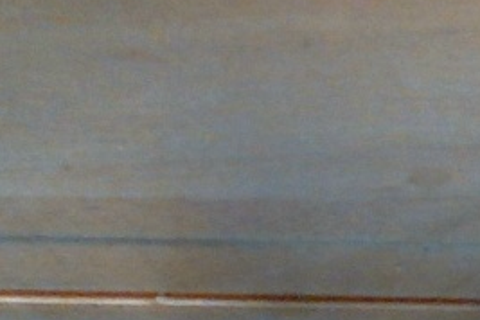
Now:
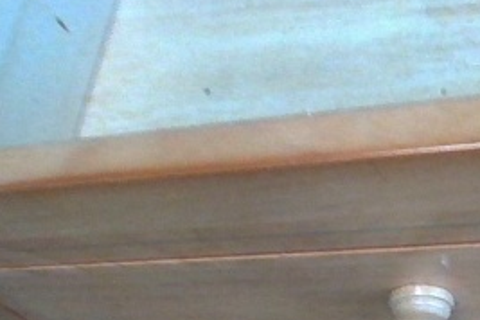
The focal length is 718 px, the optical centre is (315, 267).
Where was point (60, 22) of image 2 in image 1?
out of view
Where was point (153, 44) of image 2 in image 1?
out of view
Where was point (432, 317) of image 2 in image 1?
moved
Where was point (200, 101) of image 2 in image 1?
out of view
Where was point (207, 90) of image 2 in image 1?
out of view
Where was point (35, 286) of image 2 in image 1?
out of view
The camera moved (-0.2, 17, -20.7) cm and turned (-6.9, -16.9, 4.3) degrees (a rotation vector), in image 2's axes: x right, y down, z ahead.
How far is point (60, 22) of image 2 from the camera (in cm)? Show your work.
Match in image 1: out of view, so can't triangulate
Depth ≈ 31.5 cm
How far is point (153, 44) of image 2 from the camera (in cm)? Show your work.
Match in image 1: out of view, so can't triangulate
Depth ≈ 34.3 cm
